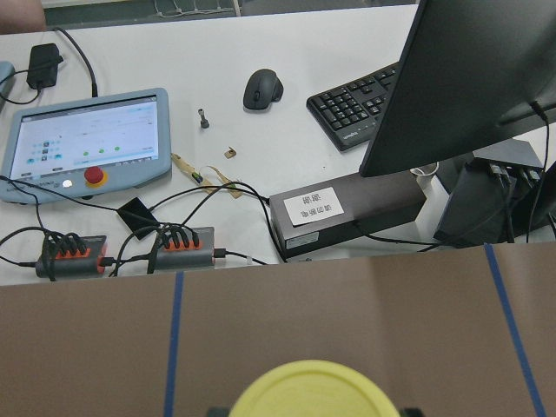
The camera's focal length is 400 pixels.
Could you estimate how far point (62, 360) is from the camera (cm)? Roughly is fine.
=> 46 centimetres.
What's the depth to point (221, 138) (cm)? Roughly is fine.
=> 76 centimetres.
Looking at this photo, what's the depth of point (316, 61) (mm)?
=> 871 millimetres.
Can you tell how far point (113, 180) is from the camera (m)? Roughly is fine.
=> 0.68 metres.
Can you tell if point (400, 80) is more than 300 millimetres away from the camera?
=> Yes.
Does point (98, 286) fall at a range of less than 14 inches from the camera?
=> No.
